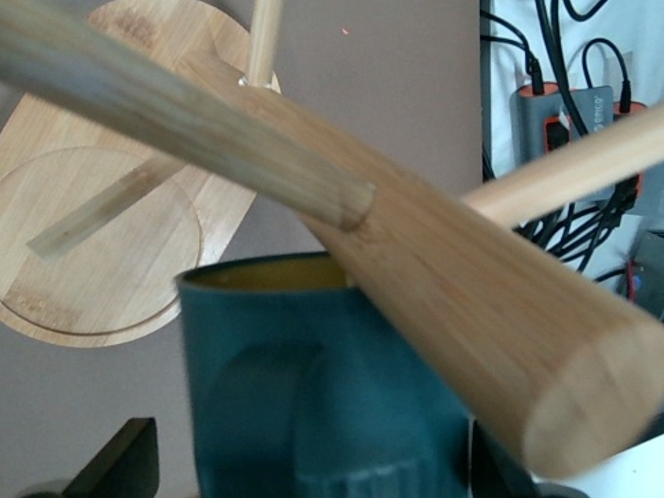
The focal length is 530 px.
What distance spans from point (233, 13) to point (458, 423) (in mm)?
257

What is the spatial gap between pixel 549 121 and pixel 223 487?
1.197 ft

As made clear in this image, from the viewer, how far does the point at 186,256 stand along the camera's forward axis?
1.107 ft

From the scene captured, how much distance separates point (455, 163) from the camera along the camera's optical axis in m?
0.399

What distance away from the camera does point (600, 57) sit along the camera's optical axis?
416 millimetres

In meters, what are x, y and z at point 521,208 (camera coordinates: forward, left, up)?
(0.095, -0.034, 0.007)

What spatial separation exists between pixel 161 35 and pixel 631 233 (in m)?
0.472

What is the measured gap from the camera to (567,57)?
0.403m

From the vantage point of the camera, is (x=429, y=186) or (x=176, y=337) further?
(x=176, y=337)

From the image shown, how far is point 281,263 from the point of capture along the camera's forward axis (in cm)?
13.3

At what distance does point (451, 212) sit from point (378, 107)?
11.19 inches

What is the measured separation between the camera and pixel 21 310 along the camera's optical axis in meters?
0.314

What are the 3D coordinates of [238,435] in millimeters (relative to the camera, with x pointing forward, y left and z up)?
(109, 19, -38)

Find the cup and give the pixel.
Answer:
(315, 423)

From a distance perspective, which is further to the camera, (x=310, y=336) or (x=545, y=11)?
(x=545, y=11)

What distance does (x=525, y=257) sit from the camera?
0.072 meters

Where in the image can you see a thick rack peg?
(481, 314)

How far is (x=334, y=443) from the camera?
107mm

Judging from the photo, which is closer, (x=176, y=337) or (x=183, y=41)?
(x=183, y=41)
